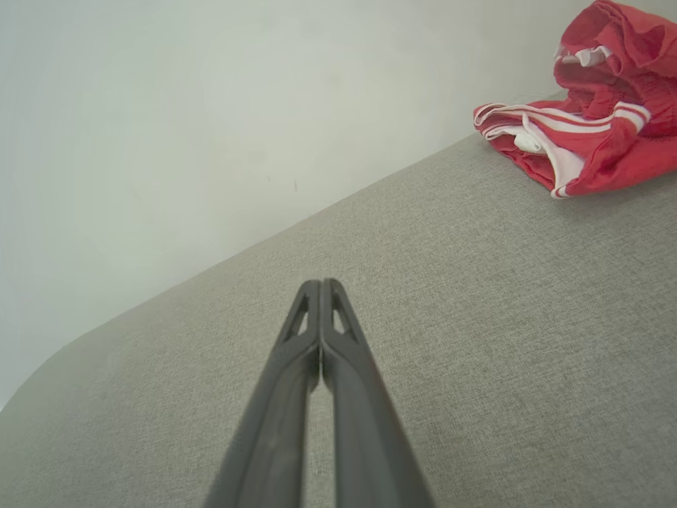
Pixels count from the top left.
<question>Which of these two is further from the camera: the point at [523, 432], the point at [600, 135]?</question>
<answer>the point at [600, 135]</answer>
<question>Find the distance between the point at [141, 447] and the camera. No need to be exact.</question>
<answer>10in</answer>
<question>Is it the case that the point at [246, 145] is closer to the camera than the point at [314, 265]? Write 1 for yes and 0 for no.</question>
<answer>0</answer>
<question>How far does the camera sit from the point at [5, 144]? No need to be exact.</question>
<answer>23in</answer>
<question>Is the point at [451, 465] less than 4in away from where the picture was taken? Write 1 for yes and 0 for no.</question>
<answer>0</answer>
<question>how far between the point at [600, 135] and the point at [246, 145]
No need to be exact.</question>
<answer>20in</answer>
<question>Determine the distance from the point at [451, 465] to the point at [141, 447]. No need to be exact.</question>
<answer>9in</answer>
